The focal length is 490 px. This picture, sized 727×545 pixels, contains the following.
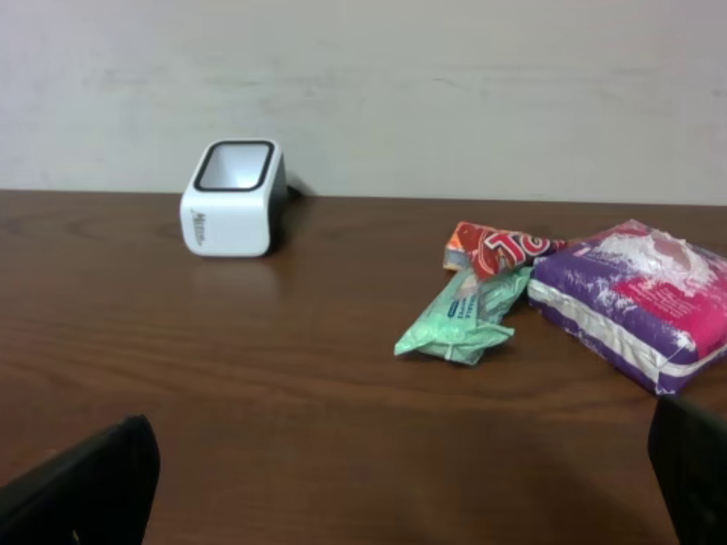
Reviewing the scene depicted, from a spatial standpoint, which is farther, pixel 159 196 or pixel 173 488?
pixel 159 196

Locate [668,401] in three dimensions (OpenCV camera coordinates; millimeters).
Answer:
(56, 24, 87)

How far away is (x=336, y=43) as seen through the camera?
543 mm

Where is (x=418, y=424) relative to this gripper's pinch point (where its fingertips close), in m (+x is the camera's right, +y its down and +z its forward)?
(0.031, 0.063, 0.219)

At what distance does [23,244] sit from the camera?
55.6 cm

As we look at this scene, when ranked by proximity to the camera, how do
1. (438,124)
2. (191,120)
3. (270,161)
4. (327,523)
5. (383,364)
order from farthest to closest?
(191,120) > (438,124) > (270,161) > (383,364) > (327,523)

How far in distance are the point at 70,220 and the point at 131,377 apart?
0.333 meters

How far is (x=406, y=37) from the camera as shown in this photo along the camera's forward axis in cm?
52.8

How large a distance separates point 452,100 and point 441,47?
58mm

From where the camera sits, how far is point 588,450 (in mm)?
289

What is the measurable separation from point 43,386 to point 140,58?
15.81 inches

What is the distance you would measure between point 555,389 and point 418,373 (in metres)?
0.095

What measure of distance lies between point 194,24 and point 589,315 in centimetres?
51.4

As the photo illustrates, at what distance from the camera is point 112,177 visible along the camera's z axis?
67.3cm

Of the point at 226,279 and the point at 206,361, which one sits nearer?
the point at 206,361

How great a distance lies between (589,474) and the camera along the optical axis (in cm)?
27.5

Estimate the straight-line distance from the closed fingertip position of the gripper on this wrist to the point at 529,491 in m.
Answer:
0.213

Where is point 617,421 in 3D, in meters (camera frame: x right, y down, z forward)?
(0.163, 0.096, 0.305)

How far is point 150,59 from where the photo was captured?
0.584 metres

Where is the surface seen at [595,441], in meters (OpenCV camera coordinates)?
(0.143, 0.104, 0.294)

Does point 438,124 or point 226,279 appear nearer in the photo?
point 226,279

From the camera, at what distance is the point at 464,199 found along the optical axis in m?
0.614

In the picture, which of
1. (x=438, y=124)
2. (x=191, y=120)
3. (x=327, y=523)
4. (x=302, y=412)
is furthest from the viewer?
(x=191, y=120)

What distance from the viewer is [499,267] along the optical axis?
0.370 meters

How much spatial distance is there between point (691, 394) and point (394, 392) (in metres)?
0.202

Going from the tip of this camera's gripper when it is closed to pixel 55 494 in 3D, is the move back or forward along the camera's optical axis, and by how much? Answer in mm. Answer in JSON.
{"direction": "back", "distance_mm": 23}

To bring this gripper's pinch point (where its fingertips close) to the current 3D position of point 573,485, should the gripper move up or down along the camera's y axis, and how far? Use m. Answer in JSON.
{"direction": "down", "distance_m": 0.086}
